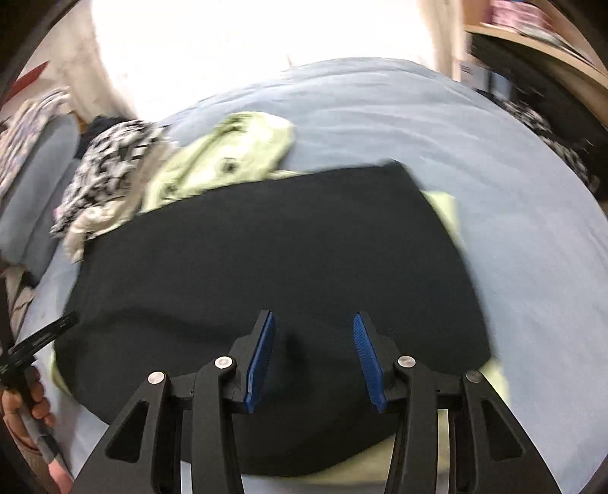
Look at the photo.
Which one is more distant from the lens: the spot at pixel (330, 89) or the spot at pixel (247, 357)?
=> the spot at pixel (330, 89)
Find the difference in distance from the camera, the spot at pixel (174, 100) versus the spot at pixel (251, 256).
=> about 1014 millimetres
Depth to the spot at pixel (388, 374), please.
=> about 72 millimetres
Q: distance between the spot at pixel (251, 256) and the spot at pixel (174, 100)?
=> about 1783 millimetres
Estimate the camera's range to the spot at pixel (491, 322).
=> about 170 millimetres
